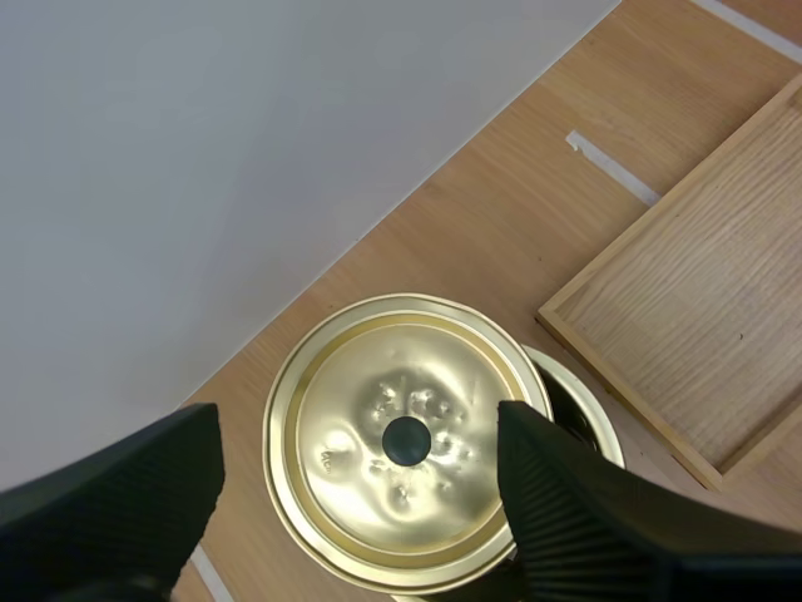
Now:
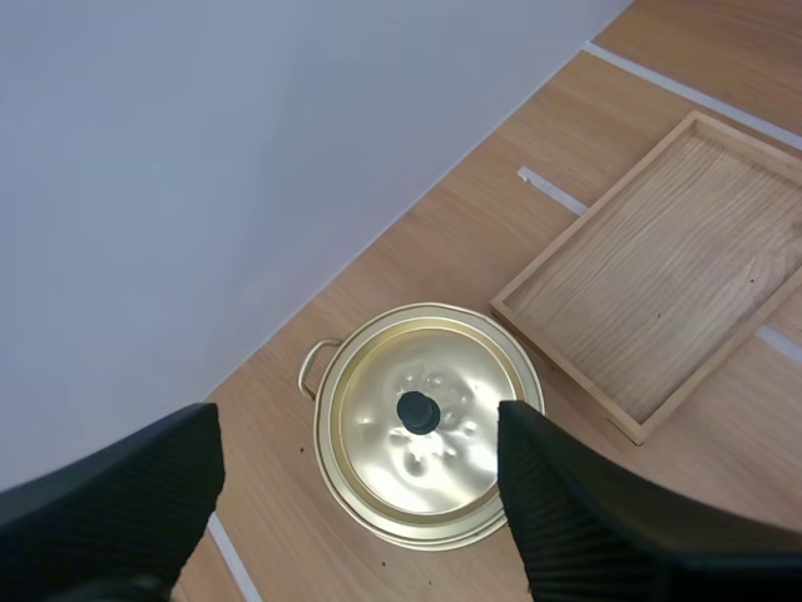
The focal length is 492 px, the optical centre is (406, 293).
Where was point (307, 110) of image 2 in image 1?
[324, 56]
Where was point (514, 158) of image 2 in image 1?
[562, 119]
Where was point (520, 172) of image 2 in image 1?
[569, 138]
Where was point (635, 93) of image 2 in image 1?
[717, 42]
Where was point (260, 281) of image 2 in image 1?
[247, 276]
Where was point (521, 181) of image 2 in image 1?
[571, 150]
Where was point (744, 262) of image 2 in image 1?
out of view
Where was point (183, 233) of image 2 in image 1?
[146, 232]
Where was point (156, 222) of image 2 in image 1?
[105, 221]
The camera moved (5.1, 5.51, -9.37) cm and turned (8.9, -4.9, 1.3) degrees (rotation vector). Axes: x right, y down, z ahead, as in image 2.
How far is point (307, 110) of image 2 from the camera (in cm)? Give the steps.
Match in image 1: (324, 56)
Lens distortion: small
Corrected for the turn = (324, 56) rotated by (-8.9, 4.9, -1.3) degrees = (366, 147)
Disparity in x = 366 - 307 = 59 px
Pixels from centre = 366 - 406 = -40 px
Depth = (focal length * move right - pixels from centre * move ahead) / disparity = (492 * 5.1 - (-40) * (-9.37)) / 59 = (2509.2 - 374.8) / 59 = 2134.4 / 59 = 36.2 cm
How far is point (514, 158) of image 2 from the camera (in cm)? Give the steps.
Match in image 1: (562, 119)
Lens distortion: small
Corrected for the turn = (562, 119) rotated by (-8.9, 4.9, -1.3) degrees = (599, 193)
Disparity in x = 599 - 514 = 85 px
Pixels from centre = 599 - 406 = 193 px
Depth = (focal length * move right - pixels from centre * move ahead) / disparity = (492 * 5.1 - 193 * (-9.37)) / 85 = (2509.2 - (-1808.41)) / 85 = 4317.61 / 85 = 50.8 cm
